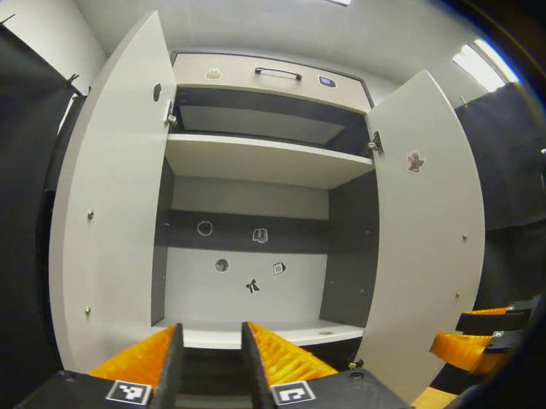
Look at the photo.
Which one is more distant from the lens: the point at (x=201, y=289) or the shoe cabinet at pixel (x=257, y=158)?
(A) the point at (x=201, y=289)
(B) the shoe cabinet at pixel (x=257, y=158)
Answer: A
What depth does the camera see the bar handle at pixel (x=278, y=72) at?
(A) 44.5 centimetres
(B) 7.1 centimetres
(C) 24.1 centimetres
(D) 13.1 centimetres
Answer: A
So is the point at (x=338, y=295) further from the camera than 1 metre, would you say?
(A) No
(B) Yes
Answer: A
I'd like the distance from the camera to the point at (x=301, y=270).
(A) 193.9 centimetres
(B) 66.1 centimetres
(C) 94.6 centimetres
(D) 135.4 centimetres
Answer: B
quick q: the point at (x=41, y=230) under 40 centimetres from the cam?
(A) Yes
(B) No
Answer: B
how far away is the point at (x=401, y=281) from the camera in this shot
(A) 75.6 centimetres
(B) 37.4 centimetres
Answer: B
